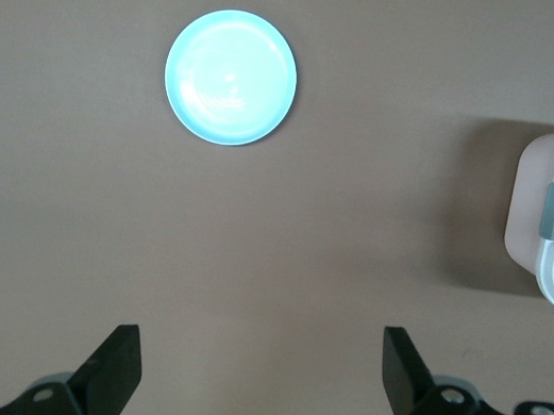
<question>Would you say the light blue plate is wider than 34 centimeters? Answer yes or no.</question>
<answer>No</answer>
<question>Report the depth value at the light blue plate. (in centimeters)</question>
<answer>58.5</answer>
